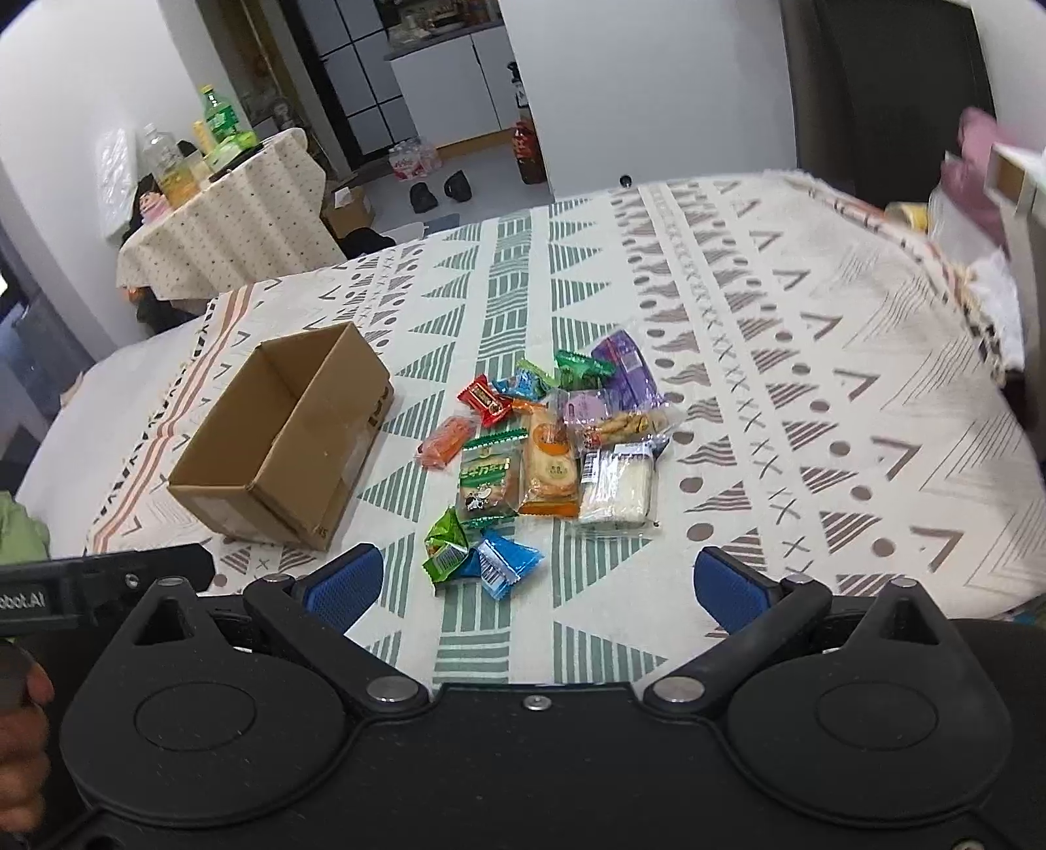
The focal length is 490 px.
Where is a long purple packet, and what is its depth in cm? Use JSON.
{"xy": [633, 385], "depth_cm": 39.1}
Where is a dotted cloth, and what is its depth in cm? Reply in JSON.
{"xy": [255, 225], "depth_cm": 90.1}
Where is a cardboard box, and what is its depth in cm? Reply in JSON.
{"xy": [270, 467], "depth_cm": 32.9}
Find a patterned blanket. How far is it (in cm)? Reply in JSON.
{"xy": [848, 444], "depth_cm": 31.9}
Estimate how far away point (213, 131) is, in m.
0.864
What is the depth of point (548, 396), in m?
0.445
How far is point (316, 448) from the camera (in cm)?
37.7
